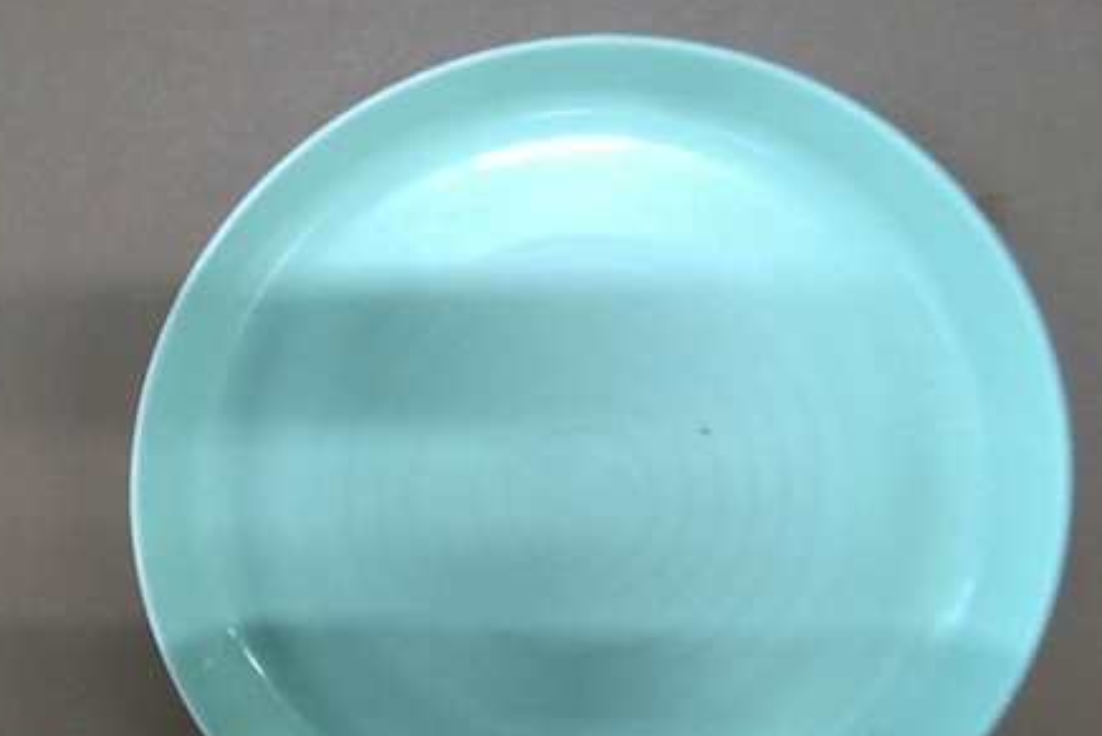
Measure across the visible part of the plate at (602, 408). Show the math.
True size ≈ 18.6 cm
Opposite edges: (147, 612), (1049, 347)
Apparent size = √((1049 − 147)² + (612 − 347)²) = 940 px
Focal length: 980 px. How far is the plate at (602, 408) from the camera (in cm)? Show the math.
Distance = focal length × true size / apparent size = 980 × 18.6 / 940 = 19.4 cm
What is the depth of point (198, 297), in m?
0.194
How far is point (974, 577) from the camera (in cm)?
20.3
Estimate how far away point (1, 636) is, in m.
0.224
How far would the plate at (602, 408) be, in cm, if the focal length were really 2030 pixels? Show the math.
Distance = focal length × true size / apparent size = 2030 × 18.6 / 940 = 40.2 cm
